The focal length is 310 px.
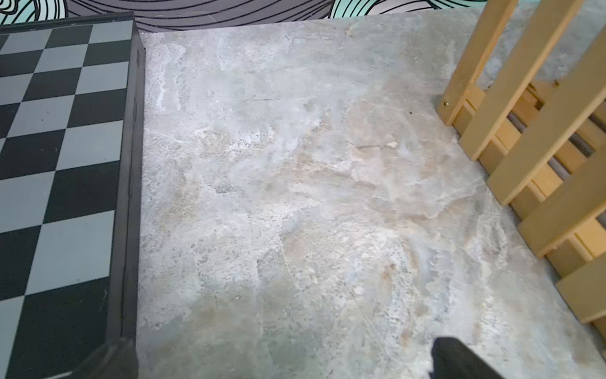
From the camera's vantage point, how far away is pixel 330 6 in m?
0.40

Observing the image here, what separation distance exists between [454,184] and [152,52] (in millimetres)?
313

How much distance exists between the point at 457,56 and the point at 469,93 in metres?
0.10

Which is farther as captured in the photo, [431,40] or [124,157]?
[431,40]

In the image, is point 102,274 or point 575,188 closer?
point 102,274

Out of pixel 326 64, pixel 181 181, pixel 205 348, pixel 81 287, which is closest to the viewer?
pixel 81 287

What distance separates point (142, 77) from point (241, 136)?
0.396ft

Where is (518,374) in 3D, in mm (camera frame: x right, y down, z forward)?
(107, 86, 164)

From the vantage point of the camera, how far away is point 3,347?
0.12 metres

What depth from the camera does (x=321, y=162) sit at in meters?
0.24

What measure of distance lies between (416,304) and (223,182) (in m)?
0.14

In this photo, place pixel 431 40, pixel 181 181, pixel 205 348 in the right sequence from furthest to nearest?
pixel 431 40 > pixel 181 181 > pixel 205 348

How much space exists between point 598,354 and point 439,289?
0.08 metres

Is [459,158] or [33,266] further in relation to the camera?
[459,158]

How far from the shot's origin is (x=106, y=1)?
1.109 ft

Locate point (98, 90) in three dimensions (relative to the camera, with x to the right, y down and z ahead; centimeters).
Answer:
(-15.2, -6.8, 21.5)

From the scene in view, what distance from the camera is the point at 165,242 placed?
190mm

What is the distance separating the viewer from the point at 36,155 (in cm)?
17.7

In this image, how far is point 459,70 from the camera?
0.25 m

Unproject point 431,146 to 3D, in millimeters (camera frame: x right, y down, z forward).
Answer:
(103, -33, 256)

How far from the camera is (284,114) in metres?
0.27

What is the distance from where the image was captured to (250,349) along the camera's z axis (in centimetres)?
16.0

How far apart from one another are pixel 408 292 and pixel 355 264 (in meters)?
0.03
